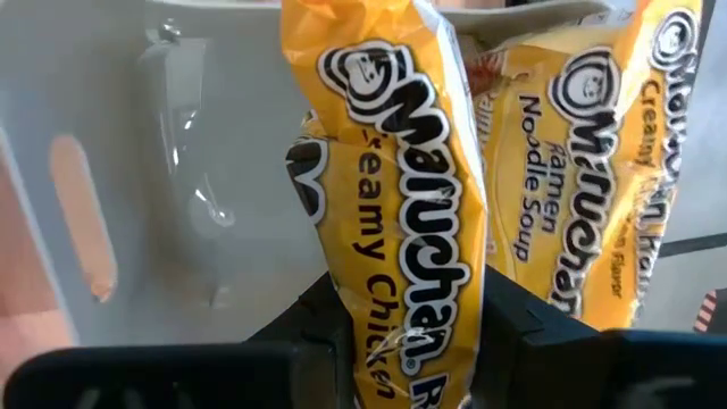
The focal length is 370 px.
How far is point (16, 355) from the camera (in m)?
0.184
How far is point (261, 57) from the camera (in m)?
0.171
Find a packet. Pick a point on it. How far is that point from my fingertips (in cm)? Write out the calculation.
Where the fingertips would meet: pixel (407, 267), depth ~ 10.9 cm
Packet: pixel (384, 164), depth ~ 6.3 cm
Forward = object depth - fingertip depth = 6.3 - 10.9 = -4.6 cm
Right of the fingertips ~ -0.8 cm
Down from the fingertips ~ -2.5 cm
Straight-line distance = sqrt(forward**2 + right**2 + down**2) = sqrt((-4.6)**2 + (-0.8)**2 + (-2.5)**2) = 5.3 cm
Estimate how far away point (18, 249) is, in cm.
17.0
